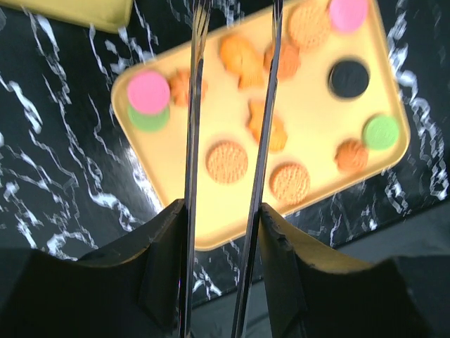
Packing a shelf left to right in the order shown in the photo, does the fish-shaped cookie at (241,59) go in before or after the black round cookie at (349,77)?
before
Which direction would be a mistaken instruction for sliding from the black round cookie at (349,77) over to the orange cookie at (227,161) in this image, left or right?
right
